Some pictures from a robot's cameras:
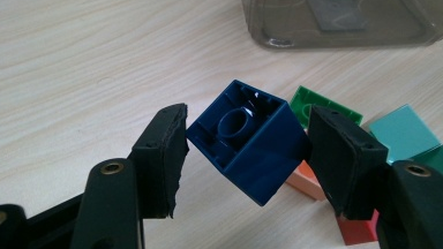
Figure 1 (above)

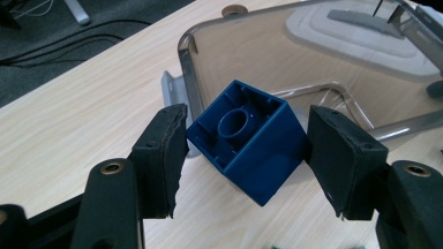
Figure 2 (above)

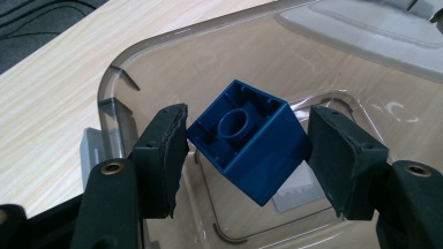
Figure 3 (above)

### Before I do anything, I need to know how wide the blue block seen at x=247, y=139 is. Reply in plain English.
4.5 cm

